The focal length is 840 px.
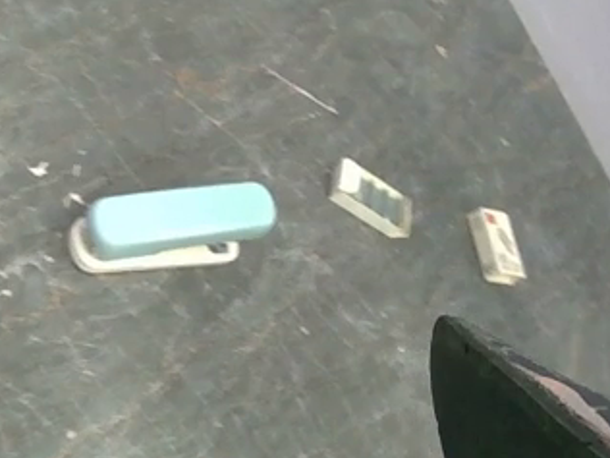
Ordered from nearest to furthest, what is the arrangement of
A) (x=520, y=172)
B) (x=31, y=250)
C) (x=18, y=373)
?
(x=18, y=373) → (x=31, y=250) → (x=520, y=172)

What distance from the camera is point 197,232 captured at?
0.424 meters

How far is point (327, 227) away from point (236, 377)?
0.141 metres

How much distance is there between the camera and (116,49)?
19.98 inches

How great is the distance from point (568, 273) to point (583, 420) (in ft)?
2.149

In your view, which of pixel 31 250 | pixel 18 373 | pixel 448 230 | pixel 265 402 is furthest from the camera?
pixel 448 230

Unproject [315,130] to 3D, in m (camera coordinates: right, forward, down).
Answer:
(0.005, 0.596, -0.069)

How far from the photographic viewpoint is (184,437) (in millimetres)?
421

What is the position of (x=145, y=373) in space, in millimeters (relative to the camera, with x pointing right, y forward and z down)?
(-83, 423, 75)

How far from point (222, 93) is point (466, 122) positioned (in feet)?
0.859

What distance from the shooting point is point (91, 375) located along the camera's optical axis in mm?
402

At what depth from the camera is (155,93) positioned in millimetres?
512

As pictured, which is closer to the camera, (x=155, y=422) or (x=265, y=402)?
(x=155, y=422)

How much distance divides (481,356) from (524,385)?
0.013 metres

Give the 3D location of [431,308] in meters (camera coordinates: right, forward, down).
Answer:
(0.085, 0.593, 0.055)

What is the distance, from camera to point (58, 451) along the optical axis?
375 millimetres

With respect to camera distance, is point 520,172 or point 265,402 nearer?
point 265,402

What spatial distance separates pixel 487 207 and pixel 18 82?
0.395m

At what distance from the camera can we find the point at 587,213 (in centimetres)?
79.6

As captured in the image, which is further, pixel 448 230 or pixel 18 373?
pixel 448 230

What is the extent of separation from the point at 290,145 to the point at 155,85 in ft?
0.348

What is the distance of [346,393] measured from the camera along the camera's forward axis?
19.97 inches

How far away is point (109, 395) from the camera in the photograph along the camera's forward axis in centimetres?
40.4
